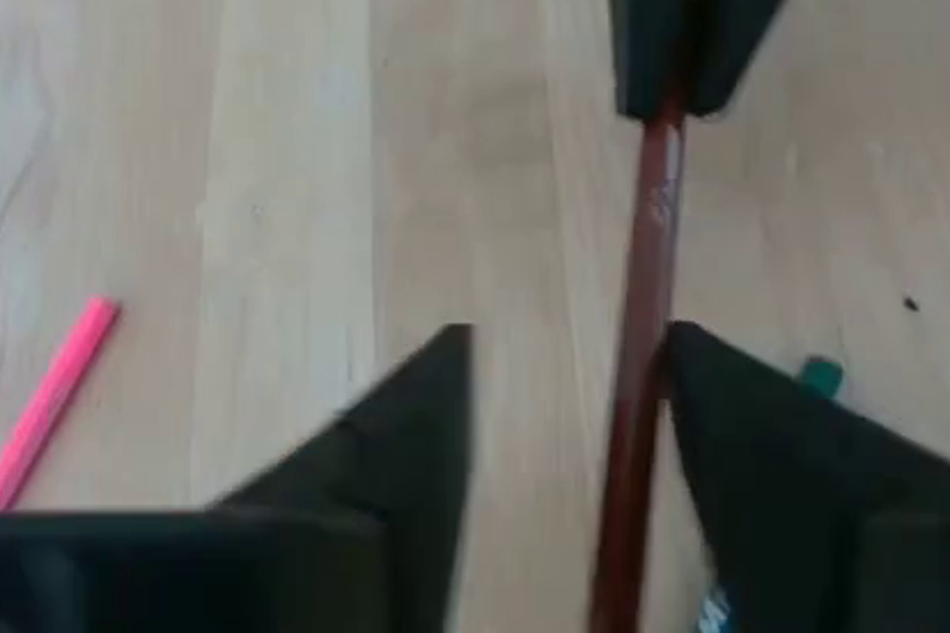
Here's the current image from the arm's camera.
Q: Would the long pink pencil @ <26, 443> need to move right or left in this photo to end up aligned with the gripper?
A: right
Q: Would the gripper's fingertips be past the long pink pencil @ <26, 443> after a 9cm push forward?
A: yes
